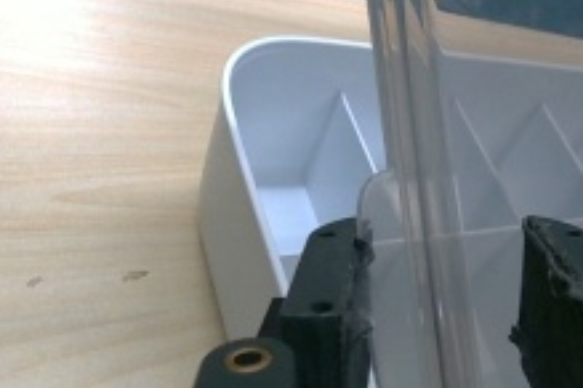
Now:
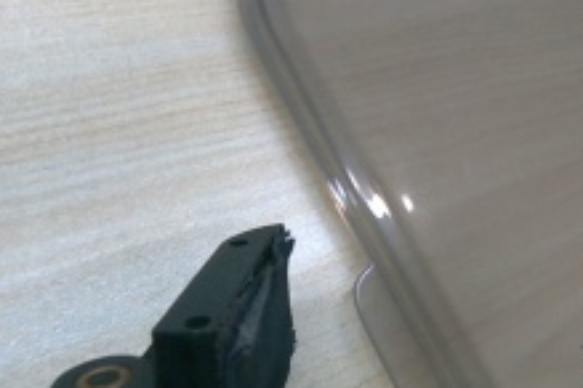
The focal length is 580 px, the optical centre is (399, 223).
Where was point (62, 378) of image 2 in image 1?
on the gripper
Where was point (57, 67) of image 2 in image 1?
out of view
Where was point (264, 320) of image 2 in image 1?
on the gripper
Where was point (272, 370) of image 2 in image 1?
on the gripper
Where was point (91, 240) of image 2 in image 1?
out of view
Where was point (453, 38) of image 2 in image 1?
out of view
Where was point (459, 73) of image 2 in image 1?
out of view
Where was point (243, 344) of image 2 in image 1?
on the gripper
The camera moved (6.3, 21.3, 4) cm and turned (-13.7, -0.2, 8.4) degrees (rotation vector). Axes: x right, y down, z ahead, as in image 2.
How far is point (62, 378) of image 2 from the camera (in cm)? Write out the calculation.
In image 1: it moves with the camera, so can't triangulate
Depth ≈ 6.3 cm
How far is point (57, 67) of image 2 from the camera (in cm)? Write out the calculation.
In image 1: out of view, so can't triangulate
Depth ≈ 12.0 cm
